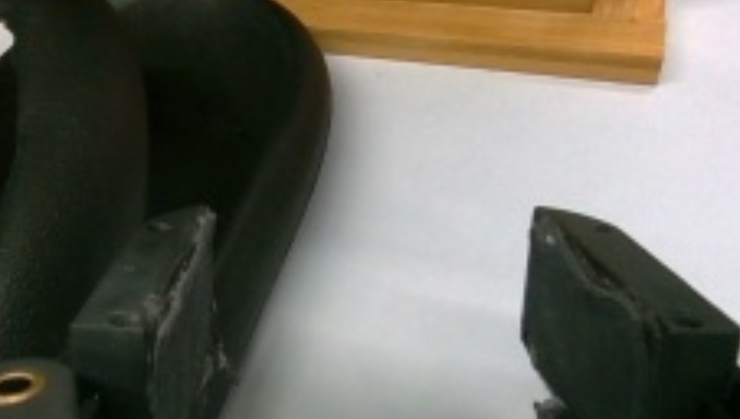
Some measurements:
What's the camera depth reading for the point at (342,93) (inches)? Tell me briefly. Maybe 8.5 in.
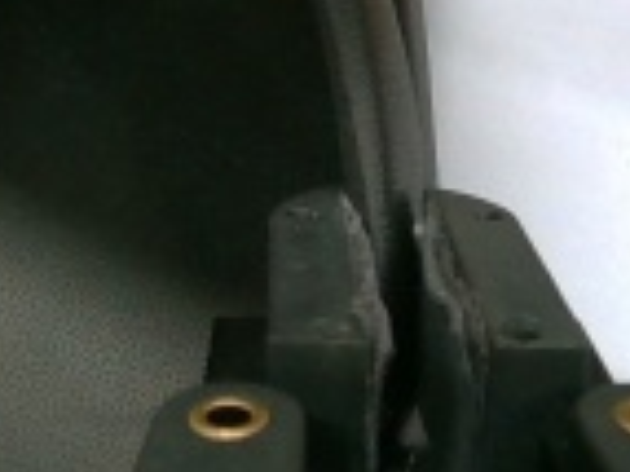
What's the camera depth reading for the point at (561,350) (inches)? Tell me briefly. Maybe 3.0 in.
